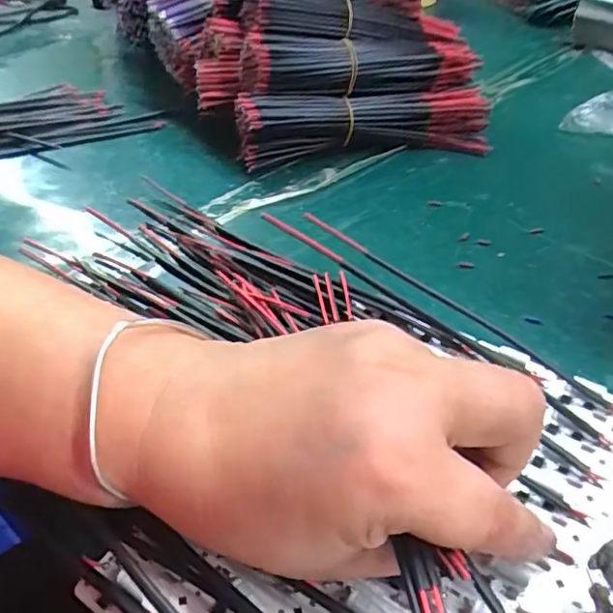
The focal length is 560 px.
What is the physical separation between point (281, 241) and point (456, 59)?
0.743 ft

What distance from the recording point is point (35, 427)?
185mm

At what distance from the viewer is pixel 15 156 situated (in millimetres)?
453

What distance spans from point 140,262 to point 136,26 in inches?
12.11

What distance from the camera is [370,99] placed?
435 mm

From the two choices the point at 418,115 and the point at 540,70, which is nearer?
the point at 418,115

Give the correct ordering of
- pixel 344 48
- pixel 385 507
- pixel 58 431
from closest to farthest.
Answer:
1. pixel 385 507
2. pixel 58 431
3. pixel 344 48

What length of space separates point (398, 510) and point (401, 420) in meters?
0.024

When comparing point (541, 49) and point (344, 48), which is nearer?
point (344, 48)

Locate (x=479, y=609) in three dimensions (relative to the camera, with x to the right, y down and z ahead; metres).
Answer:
(0.057, 0.100, 0.186)

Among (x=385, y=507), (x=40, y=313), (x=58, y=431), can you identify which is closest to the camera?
(x=385, y=507)

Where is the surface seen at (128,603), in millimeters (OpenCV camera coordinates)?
(-61, 102, 192)

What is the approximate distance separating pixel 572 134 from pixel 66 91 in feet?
1.489

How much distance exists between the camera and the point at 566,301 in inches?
12.30

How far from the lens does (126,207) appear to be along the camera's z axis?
1.303ft

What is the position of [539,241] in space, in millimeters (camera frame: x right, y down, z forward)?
(146, -41, 355)

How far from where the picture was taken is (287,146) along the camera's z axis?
1.383 ft

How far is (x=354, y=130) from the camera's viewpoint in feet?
1.418

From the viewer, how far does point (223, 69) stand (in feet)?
1.424

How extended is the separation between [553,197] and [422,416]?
292mm

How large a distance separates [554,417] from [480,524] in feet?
0.357

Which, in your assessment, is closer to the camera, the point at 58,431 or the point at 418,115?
the point at 58,431

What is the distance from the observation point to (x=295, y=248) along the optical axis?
1.135 feet
